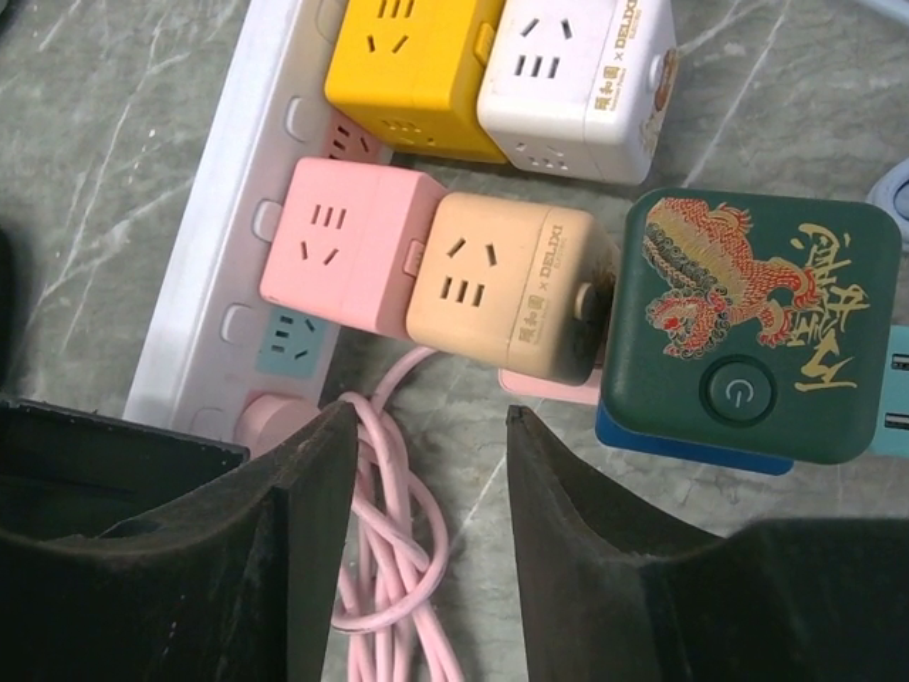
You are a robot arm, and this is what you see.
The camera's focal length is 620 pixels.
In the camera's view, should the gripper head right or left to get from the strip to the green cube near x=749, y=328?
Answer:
Right
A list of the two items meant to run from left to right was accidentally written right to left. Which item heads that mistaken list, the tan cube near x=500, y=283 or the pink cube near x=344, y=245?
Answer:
The tan cube
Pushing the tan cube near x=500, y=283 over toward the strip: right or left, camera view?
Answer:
Left
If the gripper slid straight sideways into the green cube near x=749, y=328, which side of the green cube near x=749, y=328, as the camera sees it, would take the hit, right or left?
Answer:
Left
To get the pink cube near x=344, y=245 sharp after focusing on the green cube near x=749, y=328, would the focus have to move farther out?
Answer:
Yes
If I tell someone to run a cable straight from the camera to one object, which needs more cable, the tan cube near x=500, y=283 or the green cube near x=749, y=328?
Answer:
The tan cube
